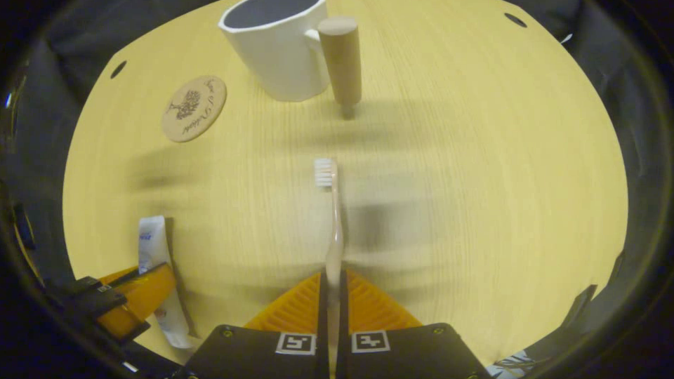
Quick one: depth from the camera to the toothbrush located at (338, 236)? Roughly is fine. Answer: 7 inches
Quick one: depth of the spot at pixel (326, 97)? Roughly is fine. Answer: 8 inches
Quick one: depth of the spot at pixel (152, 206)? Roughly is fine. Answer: 7 inches
